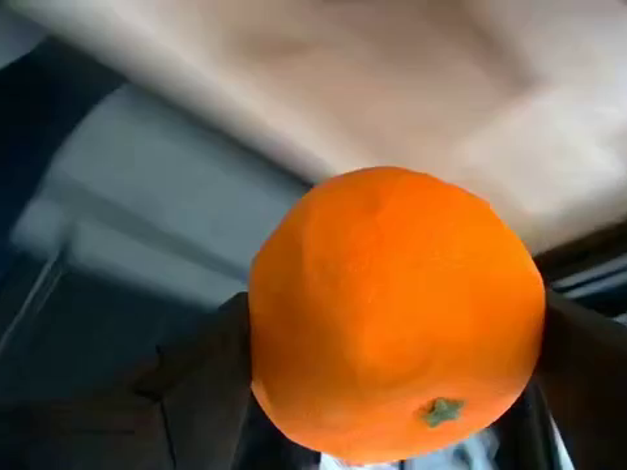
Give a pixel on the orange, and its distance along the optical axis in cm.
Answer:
[397,313], 7.6 cm

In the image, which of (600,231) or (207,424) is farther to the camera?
(600,231)

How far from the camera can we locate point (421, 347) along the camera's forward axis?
7.5 cm

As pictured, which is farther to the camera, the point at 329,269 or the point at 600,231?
the point at 600,231

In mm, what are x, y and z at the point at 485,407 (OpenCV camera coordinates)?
(35, 35, 82)

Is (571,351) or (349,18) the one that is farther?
(349,18)

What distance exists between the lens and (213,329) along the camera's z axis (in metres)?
0.083

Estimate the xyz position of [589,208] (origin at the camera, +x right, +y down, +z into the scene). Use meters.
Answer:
(0.131, -0.013, 0.187)

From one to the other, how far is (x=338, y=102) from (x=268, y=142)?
0.040m

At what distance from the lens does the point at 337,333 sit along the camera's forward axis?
76 millimetres

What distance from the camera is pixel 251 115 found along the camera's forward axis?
17.9cm

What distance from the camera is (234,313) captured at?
0.297 ft

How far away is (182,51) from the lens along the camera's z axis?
161mm

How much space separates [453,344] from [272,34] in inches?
4.82

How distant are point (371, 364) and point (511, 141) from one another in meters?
0.130

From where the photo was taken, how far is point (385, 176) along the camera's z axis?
0.291 ft

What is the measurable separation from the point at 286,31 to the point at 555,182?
0.130 m

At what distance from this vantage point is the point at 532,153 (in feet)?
0.550
